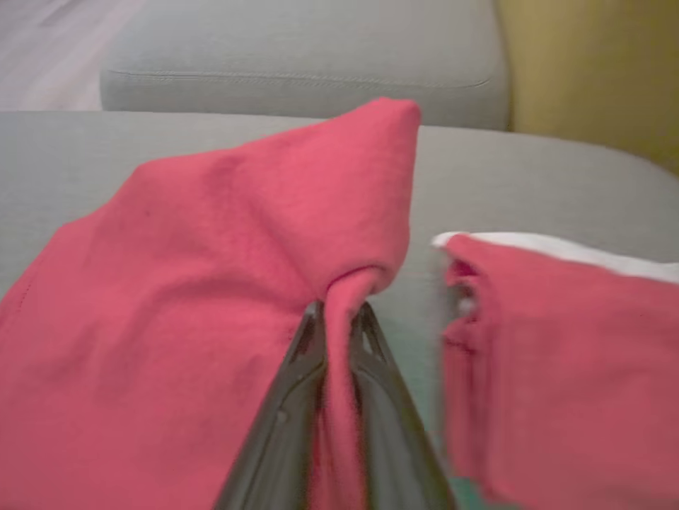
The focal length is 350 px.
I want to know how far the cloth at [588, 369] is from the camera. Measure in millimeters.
The depth is 153 mm.

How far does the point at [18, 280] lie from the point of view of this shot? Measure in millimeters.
Estimated at 209 mm.

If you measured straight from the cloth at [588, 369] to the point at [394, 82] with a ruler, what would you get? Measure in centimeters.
About 37 cm.

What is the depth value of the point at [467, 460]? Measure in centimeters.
I'd estimate 15 cm.

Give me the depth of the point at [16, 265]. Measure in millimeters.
Depth: 216 mm.

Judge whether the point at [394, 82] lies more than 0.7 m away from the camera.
No

